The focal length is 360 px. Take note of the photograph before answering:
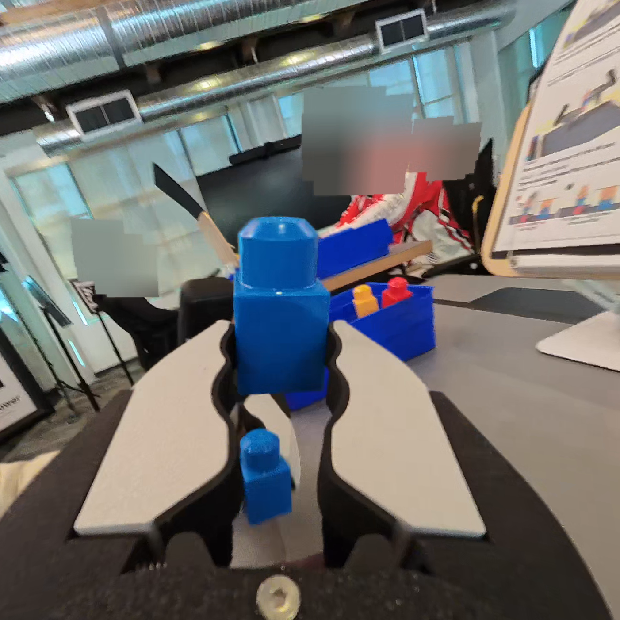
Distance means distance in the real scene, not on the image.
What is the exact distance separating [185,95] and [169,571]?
504.2cm

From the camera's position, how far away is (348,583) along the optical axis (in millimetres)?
47

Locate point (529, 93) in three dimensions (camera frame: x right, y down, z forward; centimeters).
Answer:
(72.5, -70.9, 136.1)

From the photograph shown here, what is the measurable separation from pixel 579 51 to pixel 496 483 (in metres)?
0.569

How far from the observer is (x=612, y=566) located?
217mm

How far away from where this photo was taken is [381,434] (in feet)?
0.258

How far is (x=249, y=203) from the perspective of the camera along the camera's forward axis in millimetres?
4075

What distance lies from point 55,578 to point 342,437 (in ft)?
0.185

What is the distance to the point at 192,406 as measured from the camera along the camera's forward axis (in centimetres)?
8.3

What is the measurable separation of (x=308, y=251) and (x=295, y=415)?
1.457ft

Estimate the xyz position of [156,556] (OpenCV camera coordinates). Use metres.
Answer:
(-0.028, 0.044, 0.057)

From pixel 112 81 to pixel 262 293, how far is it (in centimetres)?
521.6

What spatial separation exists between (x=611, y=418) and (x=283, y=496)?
1.042 feet

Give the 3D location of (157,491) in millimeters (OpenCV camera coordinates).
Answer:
(-29, 34, 62)

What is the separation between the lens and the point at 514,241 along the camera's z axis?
480 millimetres

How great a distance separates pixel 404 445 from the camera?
0.076 m

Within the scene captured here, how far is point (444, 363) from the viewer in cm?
54.3

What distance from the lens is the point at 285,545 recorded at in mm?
293
